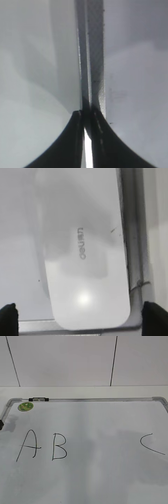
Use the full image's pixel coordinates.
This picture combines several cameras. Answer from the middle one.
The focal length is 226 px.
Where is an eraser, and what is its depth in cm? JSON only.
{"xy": [84, 260], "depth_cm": 16.8}
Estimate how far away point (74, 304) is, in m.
0.18
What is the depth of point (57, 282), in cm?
17.4
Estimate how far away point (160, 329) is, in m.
0.10
